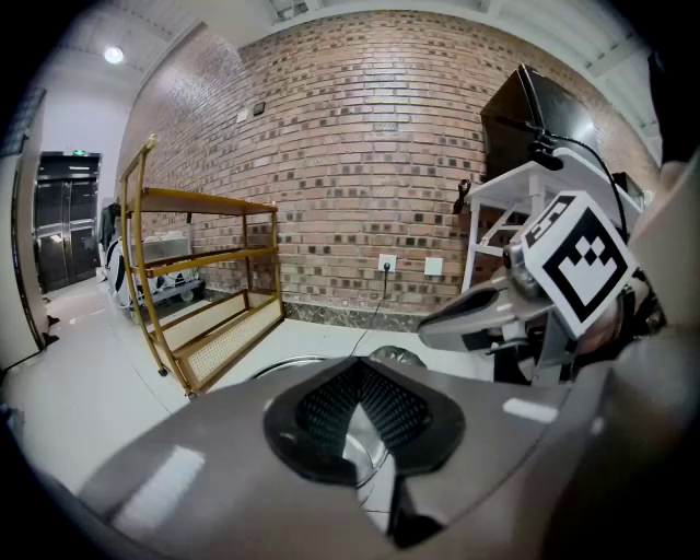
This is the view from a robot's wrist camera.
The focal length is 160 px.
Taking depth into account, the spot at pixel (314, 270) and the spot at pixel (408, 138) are 0.874m apart.
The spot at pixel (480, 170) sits 0.646m from the camera.
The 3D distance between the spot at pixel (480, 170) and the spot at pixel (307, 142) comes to 0.940m.
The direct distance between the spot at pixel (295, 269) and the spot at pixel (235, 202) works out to 0.490m.
